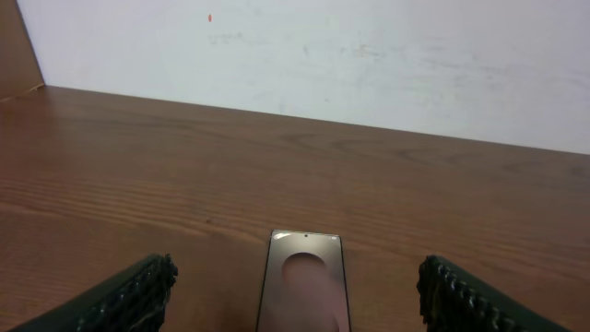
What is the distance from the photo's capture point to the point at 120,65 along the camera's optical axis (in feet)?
1.913

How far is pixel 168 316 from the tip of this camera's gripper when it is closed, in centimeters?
20.3

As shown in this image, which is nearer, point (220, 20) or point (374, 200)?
point (374, 200)

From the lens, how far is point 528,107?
58.4cm

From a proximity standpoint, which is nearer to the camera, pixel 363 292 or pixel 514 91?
pixel 363 292

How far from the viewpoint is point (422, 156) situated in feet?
1.743

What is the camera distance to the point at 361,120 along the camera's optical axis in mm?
616

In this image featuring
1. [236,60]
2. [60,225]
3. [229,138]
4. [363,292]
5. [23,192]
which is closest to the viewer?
[363,292]

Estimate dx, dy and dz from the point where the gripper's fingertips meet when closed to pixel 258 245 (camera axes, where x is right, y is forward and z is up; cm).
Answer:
(-4.0, 22.2, -5.0)

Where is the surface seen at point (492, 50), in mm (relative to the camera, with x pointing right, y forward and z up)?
(352, 534, 209)

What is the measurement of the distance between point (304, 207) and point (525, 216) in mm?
308

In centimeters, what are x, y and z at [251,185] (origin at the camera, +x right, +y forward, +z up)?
(-6.2, 40.4, -2.6)

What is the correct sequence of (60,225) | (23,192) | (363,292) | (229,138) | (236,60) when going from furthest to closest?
(236,60), (229,138), (23,192), (60,225), (363,292)

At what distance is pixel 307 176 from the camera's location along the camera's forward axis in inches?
17.24

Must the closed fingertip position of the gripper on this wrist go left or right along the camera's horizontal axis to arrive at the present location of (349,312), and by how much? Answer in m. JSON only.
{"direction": "right", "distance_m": 0.048}

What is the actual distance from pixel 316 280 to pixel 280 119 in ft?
1.242

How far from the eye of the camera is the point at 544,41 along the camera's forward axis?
522mm

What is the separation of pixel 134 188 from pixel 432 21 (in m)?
0.539

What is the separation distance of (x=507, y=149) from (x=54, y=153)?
2.583 ft

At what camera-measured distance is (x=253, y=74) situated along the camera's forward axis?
0.578 m

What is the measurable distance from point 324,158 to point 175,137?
9.68 inches

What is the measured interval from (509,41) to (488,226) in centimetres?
35.4

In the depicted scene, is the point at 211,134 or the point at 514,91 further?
the point at 514,91

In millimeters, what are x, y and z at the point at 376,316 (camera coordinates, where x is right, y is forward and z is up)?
(70, 263, -133)

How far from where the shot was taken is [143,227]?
322 millimetres

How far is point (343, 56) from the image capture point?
1.814 ft

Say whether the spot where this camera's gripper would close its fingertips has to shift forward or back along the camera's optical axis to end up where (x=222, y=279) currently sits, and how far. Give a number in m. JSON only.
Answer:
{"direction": "forward", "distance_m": 0.183}
